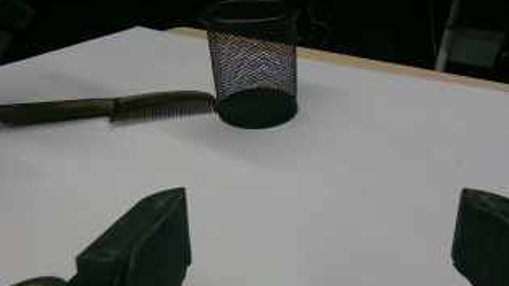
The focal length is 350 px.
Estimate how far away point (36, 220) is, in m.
0.244
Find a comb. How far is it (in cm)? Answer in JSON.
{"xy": [165, 104], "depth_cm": 36.6}
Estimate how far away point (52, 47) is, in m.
1.205
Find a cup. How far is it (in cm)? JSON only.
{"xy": [249, 23], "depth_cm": 27.5}
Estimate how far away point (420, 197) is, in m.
0.257
